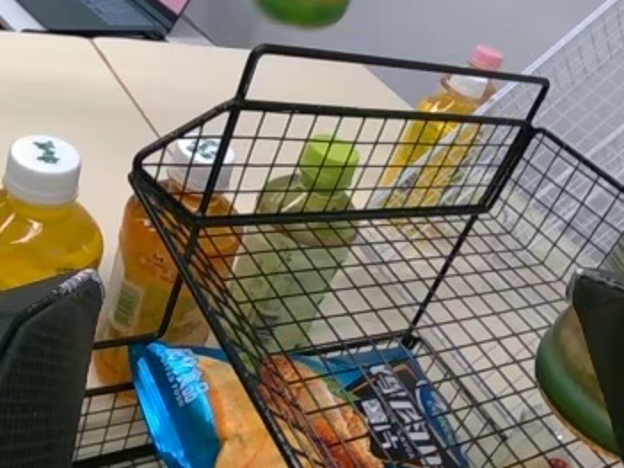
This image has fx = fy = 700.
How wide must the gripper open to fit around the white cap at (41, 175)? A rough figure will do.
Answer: 3 centimeters
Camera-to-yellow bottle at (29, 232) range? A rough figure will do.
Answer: 30 centimeters
